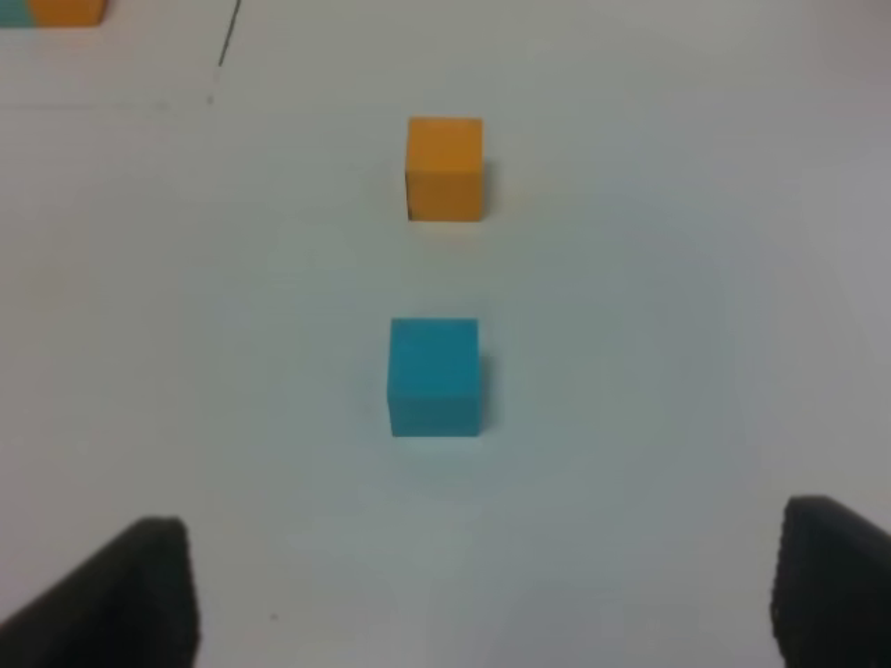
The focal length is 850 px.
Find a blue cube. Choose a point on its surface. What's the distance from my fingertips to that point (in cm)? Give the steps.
Where the fingertips would meet: pixel (466, 546), depth ≈ 12.0 cm
Blue cube: pixel (435, 377), depth ≈ 37.5 cm
Ahead = object depth − fingertip depth = 37.5 − 12.0 = 25.5 cm
Right of the fingertips ≈ -0.8 cm
Down from the fingertips ≈ -1.1 cm
Distance = √(ahead² + right² + down²) = √(25.5² + (-0.8)² + (-1.1)²) = 25.5 cm
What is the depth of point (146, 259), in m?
0.469
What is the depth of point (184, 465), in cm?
39.7
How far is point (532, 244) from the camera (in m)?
0.479
